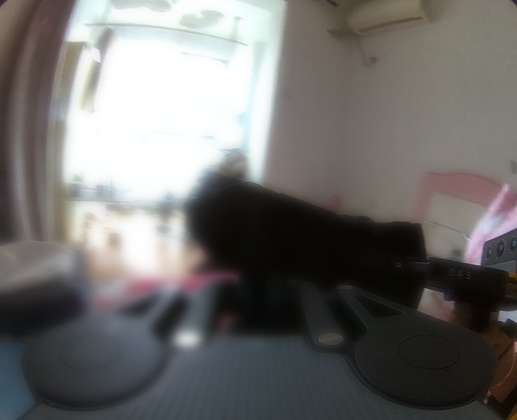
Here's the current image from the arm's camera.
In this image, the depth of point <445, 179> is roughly 1.19 metres.
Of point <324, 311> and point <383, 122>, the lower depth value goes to point <324, 311>.
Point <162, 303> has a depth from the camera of 0.07 metres.
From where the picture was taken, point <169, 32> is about 2.09 metres away.
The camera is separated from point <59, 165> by 1.25 metres.
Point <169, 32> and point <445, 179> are 3.05 metres apart.
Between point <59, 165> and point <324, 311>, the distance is 1.91 metres.
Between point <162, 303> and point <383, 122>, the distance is 2.00 metres.
